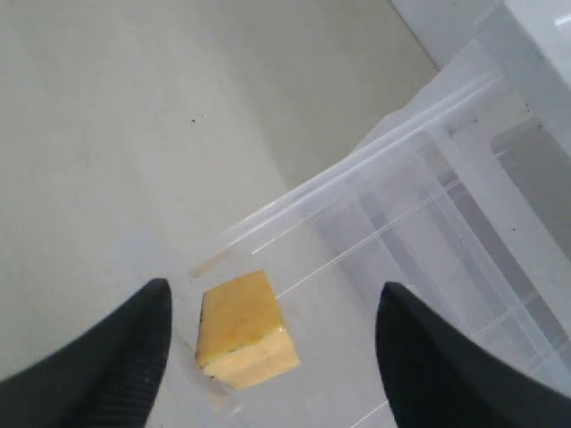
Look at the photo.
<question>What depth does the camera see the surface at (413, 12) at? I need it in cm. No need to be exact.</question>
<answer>51 cm</answer>
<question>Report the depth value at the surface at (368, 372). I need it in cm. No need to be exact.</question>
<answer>33 cm</answer>
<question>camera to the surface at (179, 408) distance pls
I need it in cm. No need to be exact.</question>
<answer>29 cm</answer>
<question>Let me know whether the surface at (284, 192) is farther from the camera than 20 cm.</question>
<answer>yes</answer>
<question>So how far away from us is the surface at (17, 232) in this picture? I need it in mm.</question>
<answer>308 mm</answer>
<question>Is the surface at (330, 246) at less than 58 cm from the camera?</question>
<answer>yes</answer>
